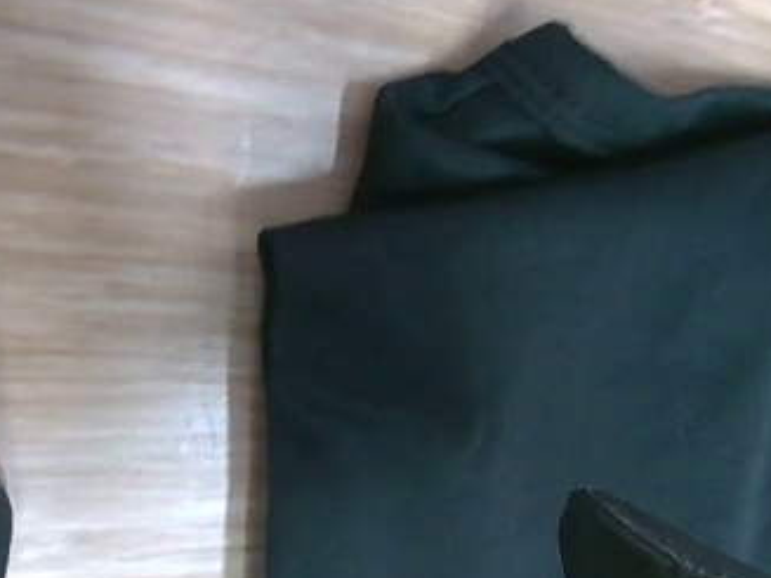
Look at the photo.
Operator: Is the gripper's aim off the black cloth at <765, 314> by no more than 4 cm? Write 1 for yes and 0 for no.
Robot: 0
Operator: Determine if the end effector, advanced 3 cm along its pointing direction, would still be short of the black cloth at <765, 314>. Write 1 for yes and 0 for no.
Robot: 1
